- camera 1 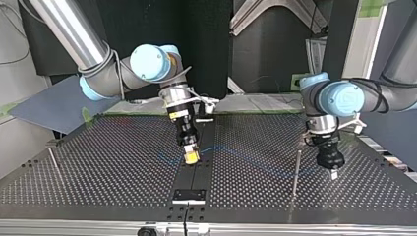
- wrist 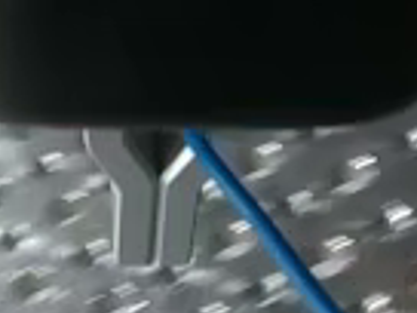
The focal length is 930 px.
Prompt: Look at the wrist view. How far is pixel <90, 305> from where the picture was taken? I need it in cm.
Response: 19.9 cm

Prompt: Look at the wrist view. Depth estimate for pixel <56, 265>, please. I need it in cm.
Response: 20.6 cm

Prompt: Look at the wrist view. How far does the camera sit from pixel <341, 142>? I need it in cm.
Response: 21.2 cm

